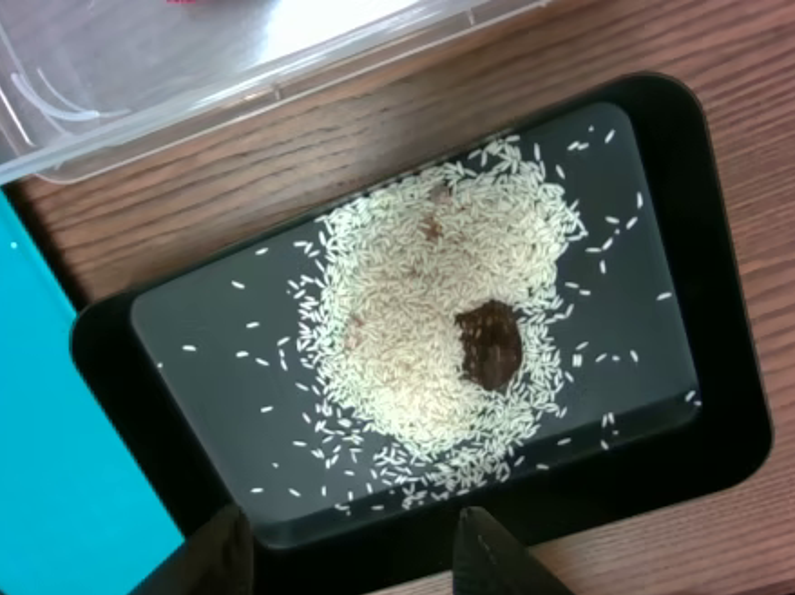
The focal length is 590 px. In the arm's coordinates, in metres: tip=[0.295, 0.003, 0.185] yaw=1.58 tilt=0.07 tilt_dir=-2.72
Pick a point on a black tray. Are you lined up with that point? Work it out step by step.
Black tray: at (690, 443)
Spot straight below the gripper: (364, 252)
Gap right in the picture ≈ 0.164 m
Gap up in the picture ≈ -0.091 m
Picture right, in the arm's axes = (cos(yaw), sin(yaw)) = (cos(1.58), sin(1.58)) = (-0.009, 1.000)
Picture up, in the arm's axes = (-sin(yaw), cos(yaw)) = (-1.000, -0.009)
Move = gap right × picture right + gap up × picture up = 0.164 × (-0.009, 1.000) + (-0.091) × (-1.000, -0.009) = (0.090, 0.165) m
New position = tip + move = (0.295, 0.003) + (0.090, 0.165) = (0.385, 0.168) m
Length of the move = √(0.090² + 0.165²) = 0.188 m
Lined up (within 0.02 m)? 0.188 ≥ 0.02, so no
